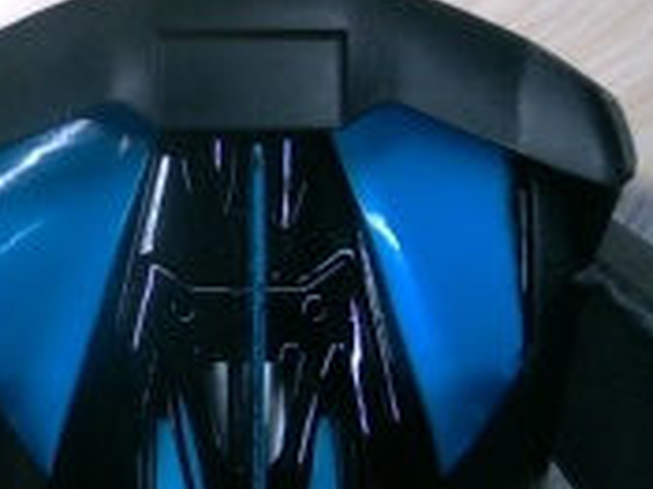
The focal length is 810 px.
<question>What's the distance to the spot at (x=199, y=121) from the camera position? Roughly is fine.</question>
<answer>I'd estimate 7 cm.</answer>
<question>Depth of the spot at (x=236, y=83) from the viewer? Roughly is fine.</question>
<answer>Looks like 7 cm.</answer>
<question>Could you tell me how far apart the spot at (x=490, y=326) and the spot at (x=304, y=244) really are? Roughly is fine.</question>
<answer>Looks like 2 cm.</answer>
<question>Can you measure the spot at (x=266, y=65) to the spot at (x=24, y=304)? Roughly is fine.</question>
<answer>Around 3 cm.</answer>
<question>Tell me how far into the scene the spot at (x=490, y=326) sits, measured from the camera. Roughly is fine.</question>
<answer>It's about 8 cm away.</answer>
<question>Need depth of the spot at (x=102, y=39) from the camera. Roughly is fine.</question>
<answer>I'd estimate 7 cm.</answer>
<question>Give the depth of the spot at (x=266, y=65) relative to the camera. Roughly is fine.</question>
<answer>Its depth is about 7 cm.</answer>
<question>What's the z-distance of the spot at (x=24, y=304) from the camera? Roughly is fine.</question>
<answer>7 cm or so.</answer>
